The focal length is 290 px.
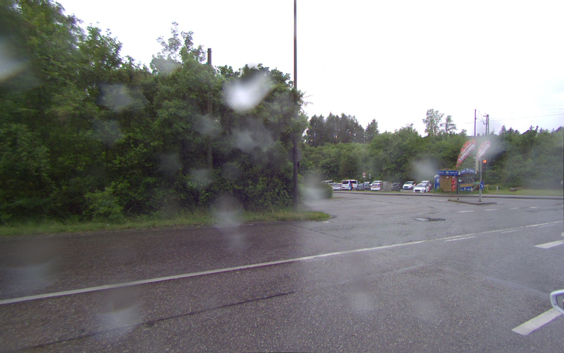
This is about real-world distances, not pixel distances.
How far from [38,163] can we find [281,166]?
26.2ft

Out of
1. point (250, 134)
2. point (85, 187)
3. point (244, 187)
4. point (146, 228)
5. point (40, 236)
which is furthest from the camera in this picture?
point (250, 134)

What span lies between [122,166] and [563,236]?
44.6ft

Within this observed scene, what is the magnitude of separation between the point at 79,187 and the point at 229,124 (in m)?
6.39

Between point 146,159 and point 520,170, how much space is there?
60101mm

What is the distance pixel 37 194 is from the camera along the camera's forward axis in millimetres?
9288

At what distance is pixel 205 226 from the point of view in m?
8.93

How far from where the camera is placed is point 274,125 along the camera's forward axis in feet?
37.0

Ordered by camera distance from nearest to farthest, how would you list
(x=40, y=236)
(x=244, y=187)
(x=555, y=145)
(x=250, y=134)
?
1. (x=40, y=236)
2. (x=244, y=187)
3. (x=250, y=134)
4. (x=555, y=145)

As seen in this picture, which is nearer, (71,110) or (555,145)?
(71,110)

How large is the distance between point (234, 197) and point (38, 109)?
6.46 meters

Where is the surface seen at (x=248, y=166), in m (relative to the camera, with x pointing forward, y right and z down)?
(11.04, -1.37, -0.43)

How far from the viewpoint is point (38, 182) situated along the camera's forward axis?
332 inches

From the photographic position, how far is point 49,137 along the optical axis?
8.26m

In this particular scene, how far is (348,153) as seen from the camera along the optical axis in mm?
73166

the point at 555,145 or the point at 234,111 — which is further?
the point at 555,145

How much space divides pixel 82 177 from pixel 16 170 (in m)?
1.53

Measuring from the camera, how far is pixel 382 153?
227ft

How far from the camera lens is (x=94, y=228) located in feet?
24.6

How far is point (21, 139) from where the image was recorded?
748 centimetres

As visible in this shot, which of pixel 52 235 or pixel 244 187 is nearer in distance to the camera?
pixel 52 235

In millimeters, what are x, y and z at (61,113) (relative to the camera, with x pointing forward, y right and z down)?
(7086, -5462, -1519)

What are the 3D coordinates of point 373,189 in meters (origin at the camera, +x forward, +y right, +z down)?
(44.27, 13.69, 1.51)
